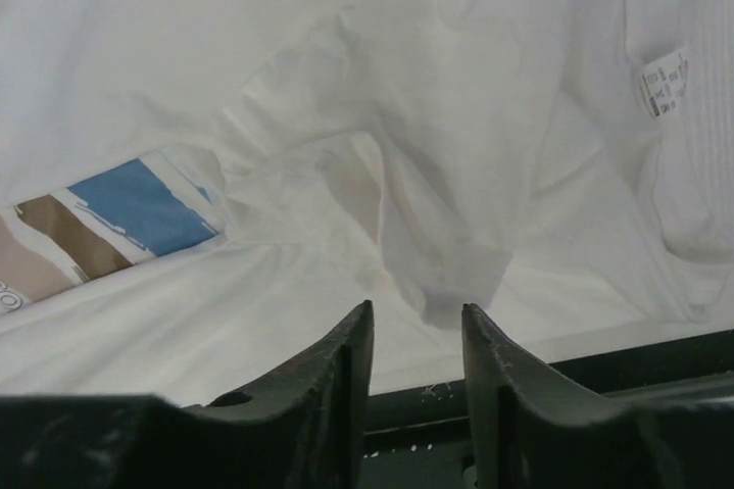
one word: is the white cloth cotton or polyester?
Unknown, can't tell from the photo
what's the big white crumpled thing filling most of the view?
White fabric, likely a garment
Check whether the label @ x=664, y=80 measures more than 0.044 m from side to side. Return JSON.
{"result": false}
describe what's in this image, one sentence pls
Two dark gripper fingers point at a rumpled white cloth with blue, brown and pinkish-beige blocks on its left side, lying on a dark surface.
